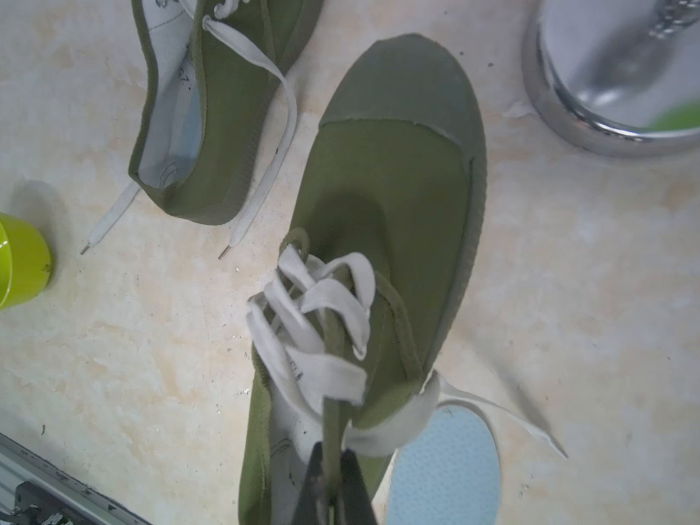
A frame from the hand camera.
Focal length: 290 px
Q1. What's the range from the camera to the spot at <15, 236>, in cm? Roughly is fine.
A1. Close to 30 cm.

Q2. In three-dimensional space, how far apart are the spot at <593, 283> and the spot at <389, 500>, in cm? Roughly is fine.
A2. Around 23 cm, point to point.

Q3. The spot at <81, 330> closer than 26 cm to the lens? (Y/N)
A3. N.

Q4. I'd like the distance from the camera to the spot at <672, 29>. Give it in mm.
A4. Approximately 187 mm.

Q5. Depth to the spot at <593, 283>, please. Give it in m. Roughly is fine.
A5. It's roughly 0.22 m from the lens.

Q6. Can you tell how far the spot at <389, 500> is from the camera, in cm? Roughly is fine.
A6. Close to 25 cm.

